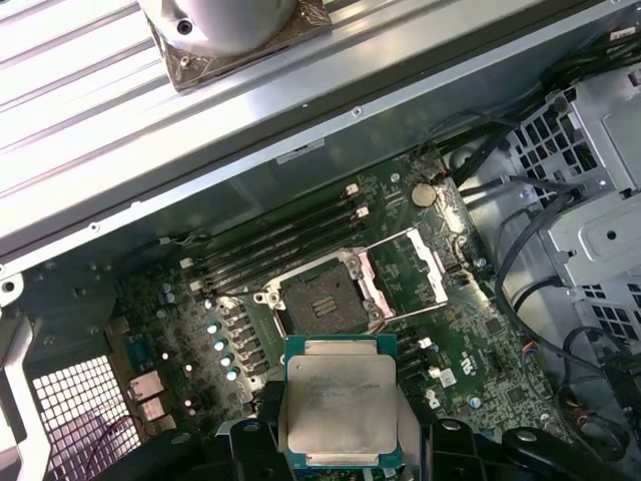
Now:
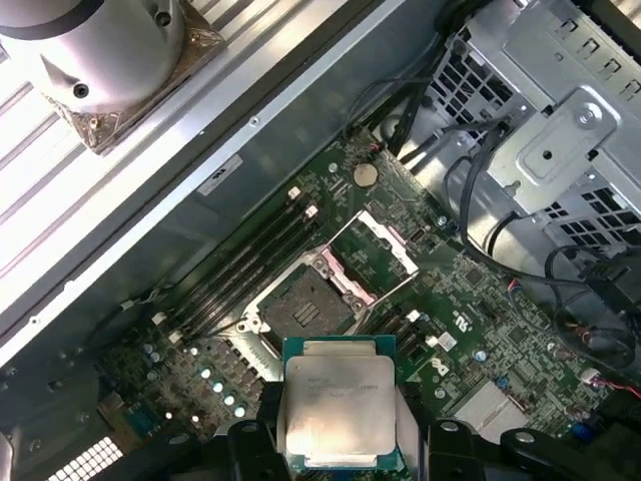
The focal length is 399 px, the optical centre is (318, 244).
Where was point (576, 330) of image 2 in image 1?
[575, 410]
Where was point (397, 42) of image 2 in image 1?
[502, 80]
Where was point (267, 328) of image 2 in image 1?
[283, 307]
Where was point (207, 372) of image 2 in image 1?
[214, 328]
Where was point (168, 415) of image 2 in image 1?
[165, 355]
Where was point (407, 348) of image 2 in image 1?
[408, 370]
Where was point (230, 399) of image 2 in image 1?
[226, 360]
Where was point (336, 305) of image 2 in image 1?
[354, 307]
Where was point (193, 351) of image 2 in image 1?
[207, 304]
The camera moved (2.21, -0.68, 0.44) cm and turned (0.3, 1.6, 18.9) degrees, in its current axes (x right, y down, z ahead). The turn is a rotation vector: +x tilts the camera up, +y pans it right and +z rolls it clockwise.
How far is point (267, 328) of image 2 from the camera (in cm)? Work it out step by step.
In image 1: (283, 307)
Lens distortion: small
Corrected for the turn = (283, 307) rotated by (-0.3, -1.6, -18.9) degrees = (295, 319)
Parallax in x = 295 - 267 = 28 px
Pixels from centre = 295 - 318 = -23 px
Depth = (focal length · move right - pixels from centre · move ahead) / parallax = (399 · 2.21 - (-23) · 0.44) / 28 = (881.79 - (-10.12)) / 28 = 891.91 / 28 = 31.9 cm
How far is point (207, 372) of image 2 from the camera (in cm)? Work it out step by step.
In image 1: (214, 328)
Lens distortion: small
Corrected for the turn = (214, 328) rotated by (-0.3, -1.6, -18.9) degrees = (236, 362)
Parallax in x = 236 - 207 = 29 px
Pixels from centre = 236 - 318 = -82 px
Depth = (focal length · move right - pixels from centre · move ahead) / parallax = (399 · 2.21 - (-82) · 0.44) / 29 = (881.79 - (-36.08)) / 29 = 917.87 / 29 = 31.7 cm
